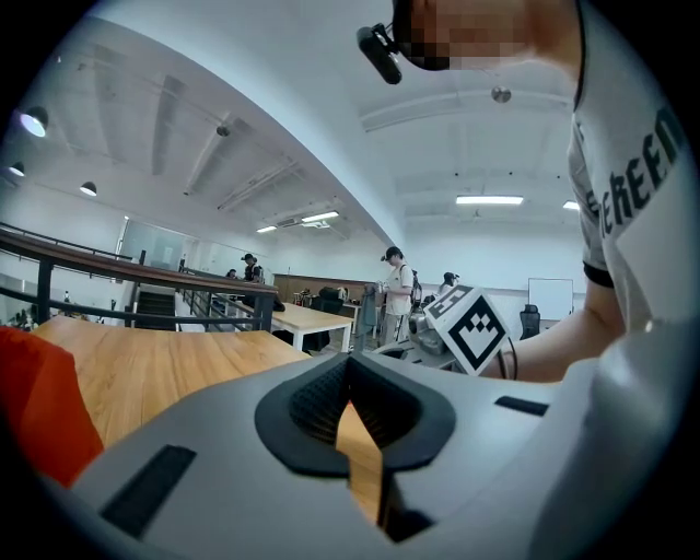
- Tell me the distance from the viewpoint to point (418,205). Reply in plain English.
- Relative to the camera, point (418,205) sits at a depth of 3.61 m.
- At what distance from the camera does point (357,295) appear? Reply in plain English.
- The camera sees point (357,295) at a depth of 4.33 m.
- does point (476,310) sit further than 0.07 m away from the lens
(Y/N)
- Y
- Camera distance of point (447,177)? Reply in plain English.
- Relative to the camera, point (447,177) sits at a depth of 2.65 m.
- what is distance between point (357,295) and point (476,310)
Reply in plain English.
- Taking depth into account, point (357,295) and point (476,310) are 4.24 m apart.
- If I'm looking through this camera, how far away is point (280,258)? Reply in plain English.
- Relative to the camera, point (280,258) sits at a depth of 5.48 m.
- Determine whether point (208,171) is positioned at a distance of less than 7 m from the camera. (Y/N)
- Y
